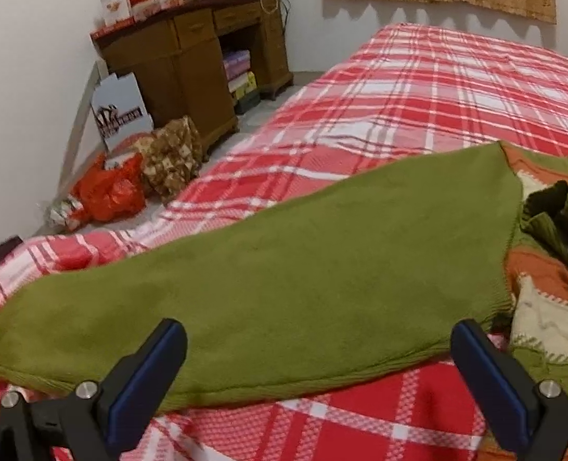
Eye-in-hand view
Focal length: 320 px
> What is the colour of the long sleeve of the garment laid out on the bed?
Olive green
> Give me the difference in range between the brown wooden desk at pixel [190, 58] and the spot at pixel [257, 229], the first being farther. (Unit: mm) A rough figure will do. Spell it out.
One thousand twenty-four millimetres
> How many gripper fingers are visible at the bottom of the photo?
Two
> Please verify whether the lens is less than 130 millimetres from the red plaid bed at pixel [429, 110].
No
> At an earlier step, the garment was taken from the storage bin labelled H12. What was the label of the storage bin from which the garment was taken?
The storage bin was labelled H12.
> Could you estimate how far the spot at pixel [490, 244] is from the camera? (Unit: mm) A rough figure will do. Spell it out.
One hundred sixty millimetres
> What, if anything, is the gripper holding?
The gripper is not holding anything.
